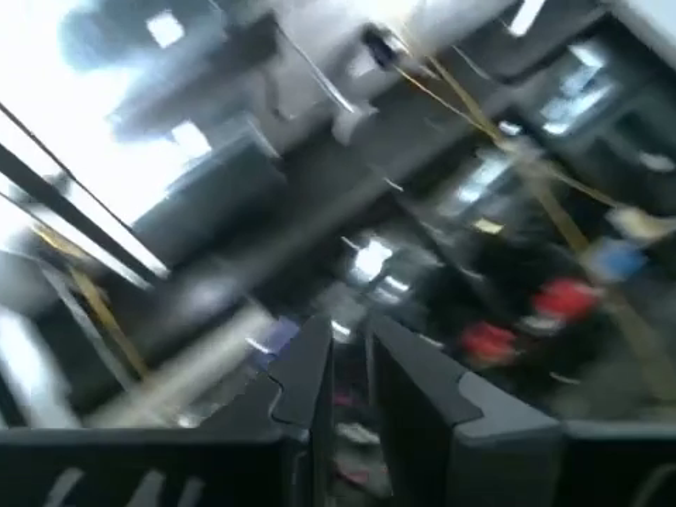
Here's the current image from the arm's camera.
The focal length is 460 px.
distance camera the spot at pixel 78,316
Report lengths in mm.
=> around 2828 mm
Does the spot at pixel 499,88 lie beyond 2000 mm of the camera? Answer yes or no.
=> yes
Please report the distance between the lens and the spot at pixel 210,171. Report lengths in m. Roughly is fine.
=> around 2.31 m
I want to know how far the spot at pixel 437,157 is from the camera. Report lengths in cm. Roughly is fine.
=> around 315 cm
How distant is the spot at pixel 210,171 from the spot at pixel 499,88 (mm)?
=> around 2051 mm
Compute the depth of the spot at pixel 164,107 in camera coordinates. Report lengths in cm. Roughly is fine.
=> around 199 cm
